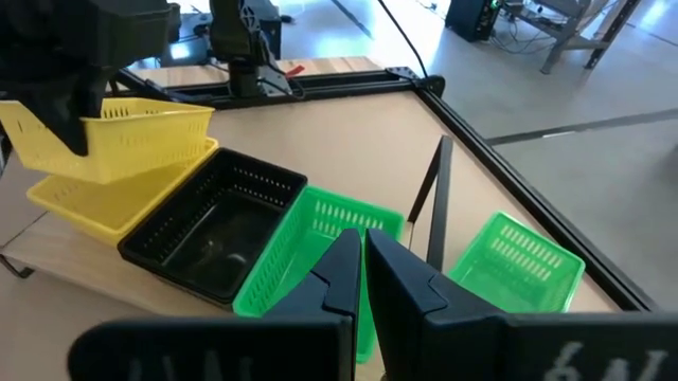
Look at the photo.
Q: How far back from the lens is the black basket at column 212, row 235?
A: 37.1cm.
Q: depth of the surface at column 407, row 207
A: 51.0cm.
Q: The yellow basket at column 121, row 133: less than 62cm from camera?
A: Yes.
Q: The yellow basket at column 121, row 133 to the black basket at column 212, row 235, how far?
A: 13.9cm.
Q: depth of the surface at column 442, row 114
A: 69.8cm.
